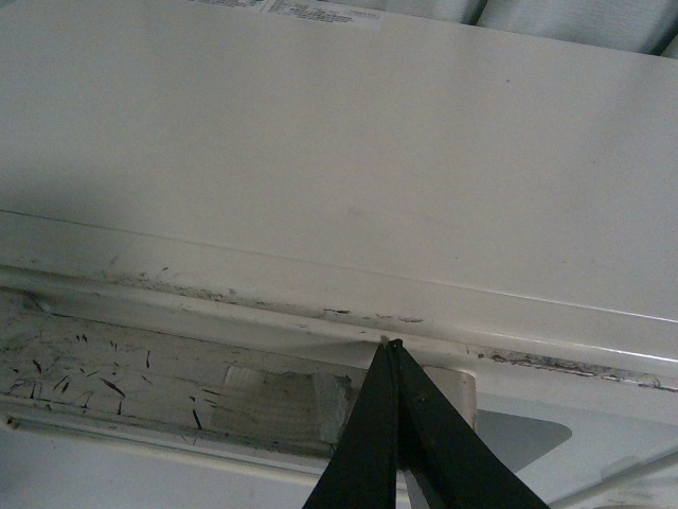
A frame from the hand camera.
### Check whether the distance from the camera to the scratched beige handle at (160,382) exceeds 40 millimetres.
Yes.

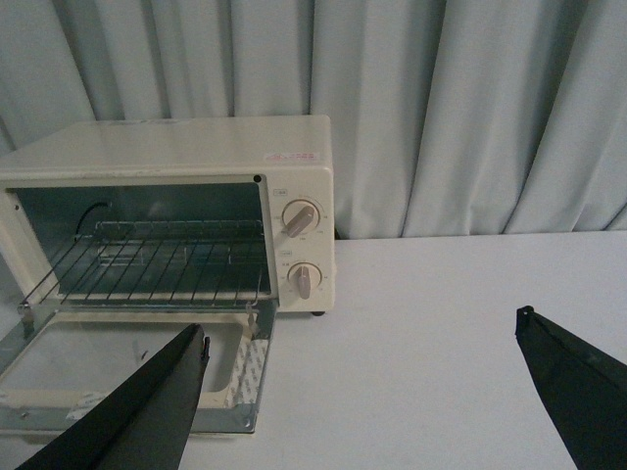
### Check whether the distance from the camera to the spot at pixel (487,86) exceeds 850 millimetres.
No.

